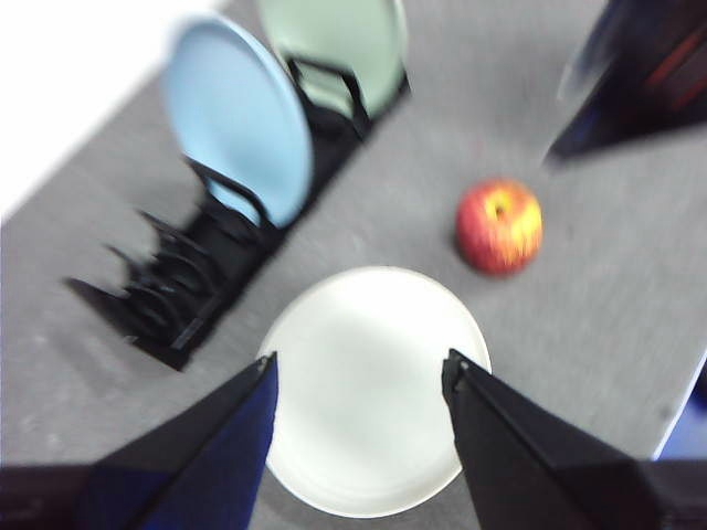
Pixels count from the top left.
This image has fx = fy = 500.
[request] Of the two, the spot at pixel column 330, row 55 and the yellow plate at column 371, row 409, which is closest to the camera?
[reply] yellow plate at column 371, row 409
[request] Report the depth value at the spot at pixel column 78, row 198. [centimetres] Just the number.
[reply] 67.3
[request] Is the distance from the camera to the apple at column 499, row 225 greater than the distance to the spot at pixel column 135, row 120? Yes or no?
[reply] no
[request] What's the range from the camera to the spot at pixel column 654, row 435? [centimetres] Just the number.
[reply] 35.9
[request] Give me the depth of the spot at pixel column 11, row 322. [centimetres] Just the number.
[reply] 59.0
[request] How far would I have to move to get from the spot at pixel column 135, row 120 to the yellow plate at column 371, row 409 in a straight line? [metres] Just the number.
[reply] 0.559
